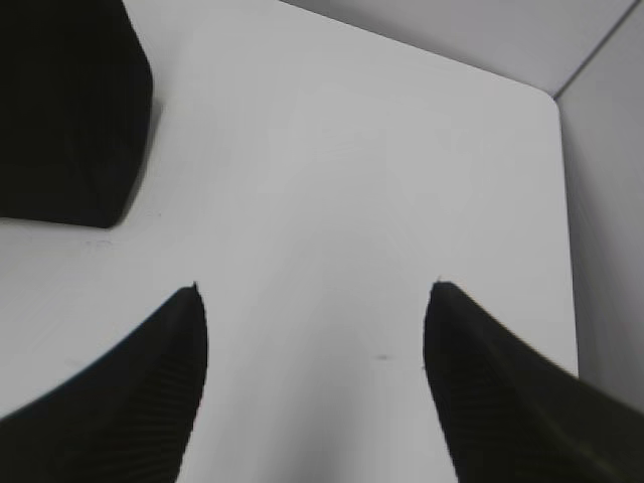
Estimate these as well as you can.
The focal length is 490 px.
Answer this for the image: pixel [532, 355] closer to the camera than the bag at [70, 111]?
yes

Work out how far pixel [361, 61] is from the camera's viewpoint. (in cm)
roughly 57 cm

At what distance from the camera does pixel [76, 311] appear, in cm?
roughly 38 cm

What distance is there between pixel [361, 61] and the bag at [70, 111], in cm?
roughly 34 cm

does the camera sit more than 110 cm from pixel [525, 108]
no

